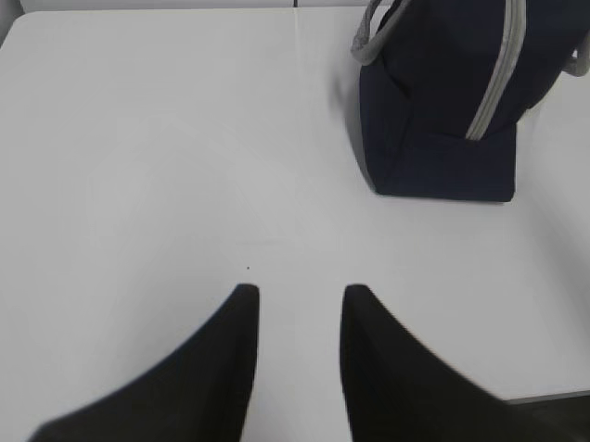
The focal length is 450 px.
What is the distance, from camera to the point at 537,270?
16.19 inches

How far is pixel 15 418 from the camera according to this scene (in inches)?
12.77

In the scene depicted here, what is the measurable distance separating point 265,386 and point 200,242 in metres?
0.143

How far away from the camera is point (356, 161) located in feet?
1.604

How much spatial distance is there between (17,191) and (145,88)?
0.190 meters

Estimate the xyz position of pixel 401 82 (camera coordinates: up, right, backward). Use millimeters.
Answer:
(120, 92, -392)

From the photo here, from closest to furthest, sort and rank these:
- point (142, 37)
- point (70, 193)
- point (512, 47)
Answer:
point (512, 47) < point (70, 193) < point (142, 37)

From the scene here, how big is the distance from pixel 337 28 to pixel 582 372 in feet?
1.687

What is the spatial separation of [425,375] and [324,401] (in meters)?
0.282

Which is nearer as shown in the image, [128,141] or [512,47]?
[512,47]

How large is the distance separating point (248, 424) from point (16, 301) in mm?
215

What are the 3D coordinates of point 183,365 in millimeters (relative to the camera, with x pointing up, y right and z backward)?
(-24, -19, -77)

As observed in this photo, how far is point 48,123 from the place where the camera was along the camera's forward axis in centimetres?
50.7

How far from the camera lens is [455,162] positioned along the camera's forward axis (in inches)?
16.41

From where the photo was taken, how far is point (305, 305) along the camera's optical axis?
1.260 feet

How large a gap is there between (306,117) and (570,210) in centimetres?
29.1

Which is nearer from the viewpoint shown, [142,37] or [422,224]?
[422,224]

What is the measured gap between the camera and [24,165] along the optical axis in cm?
46.8

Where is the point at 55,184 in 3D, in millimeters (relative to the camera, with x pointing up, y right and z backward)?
(36, -236, -453)

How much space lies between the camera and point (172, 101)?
0.538 metres

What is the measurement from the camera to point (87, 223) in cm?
42.7

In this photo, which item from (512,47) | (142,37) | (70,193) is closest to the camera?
(512,47)

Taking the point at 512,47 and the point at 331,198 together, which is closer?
the point at 512,47
